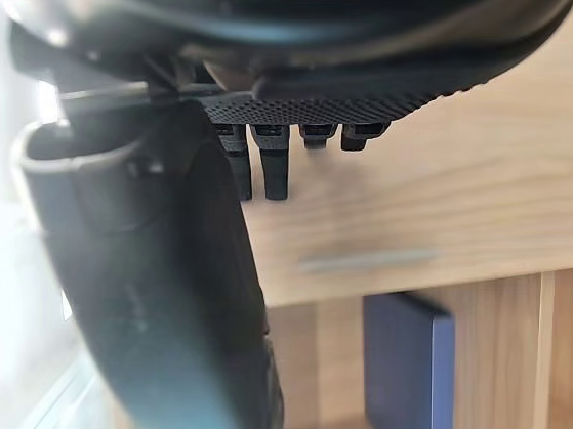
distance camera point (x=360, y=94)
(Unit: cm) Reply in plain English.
I'd estimate 6.6 centimeters.
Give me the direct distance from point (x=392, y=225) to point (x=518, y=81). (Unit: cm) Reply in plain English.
roughly 16.2 centimeters
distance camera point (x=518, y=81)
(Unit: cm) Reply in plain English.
The depth is 24.6 centimeters.
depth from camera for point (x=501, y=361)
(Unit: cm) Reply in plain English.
I'd say 33.4 centimeters.
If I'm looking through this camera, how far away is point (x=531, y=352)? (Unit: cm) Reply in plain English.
29.8 centimeters, roughly.
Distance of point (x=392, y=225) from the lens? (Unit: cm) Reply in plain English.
It's about 23.7 centimeters away.
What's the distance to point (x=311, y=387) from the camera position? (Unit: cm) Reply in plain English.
Its depth is about 62.2 centimeters.
